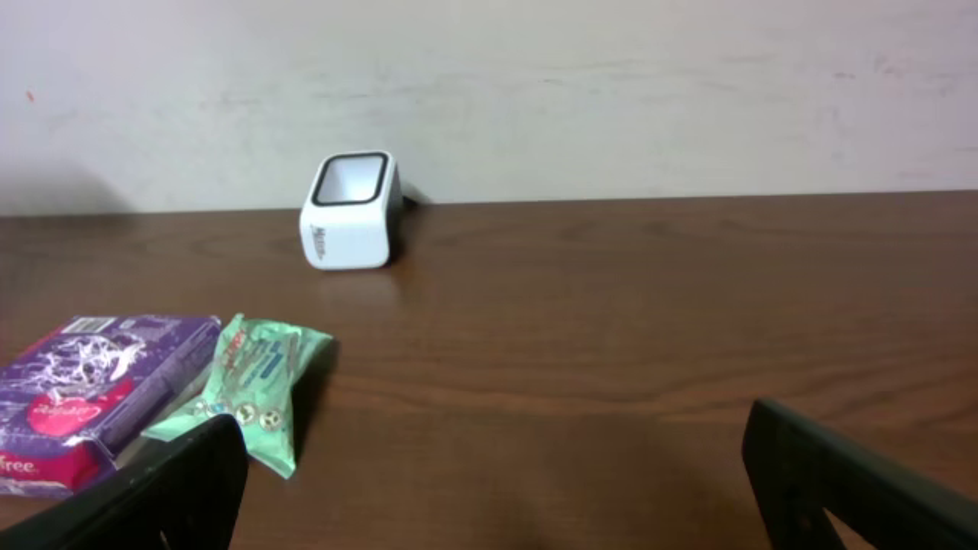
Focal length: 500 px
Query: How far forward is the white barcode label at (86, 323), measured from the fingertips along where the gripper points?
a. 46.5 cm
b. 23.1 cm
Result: b. 23.1 cm
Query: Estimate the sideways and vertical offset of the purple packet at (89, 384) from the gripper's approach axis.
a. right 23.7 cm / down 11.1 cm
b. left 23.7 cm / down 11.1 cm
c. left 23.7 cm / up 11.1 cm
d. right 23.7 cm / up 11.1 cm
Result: b. left 23.7 cm / down 11.1 cm
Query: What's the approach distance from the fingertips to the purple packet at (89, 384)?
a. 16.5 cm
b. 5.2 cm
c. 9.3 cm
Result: a. 16.5 cm
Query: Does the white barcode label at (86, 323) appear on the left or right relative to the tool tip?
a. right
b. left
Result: b. left
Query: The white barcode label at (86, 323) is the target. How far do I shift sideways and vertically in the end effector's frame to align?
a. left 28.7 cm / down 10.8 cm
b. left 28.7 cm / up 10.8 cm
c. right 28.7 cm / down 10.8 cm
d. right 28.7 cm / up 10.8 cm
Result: a. left 28.7 cm / down 10.8 cm
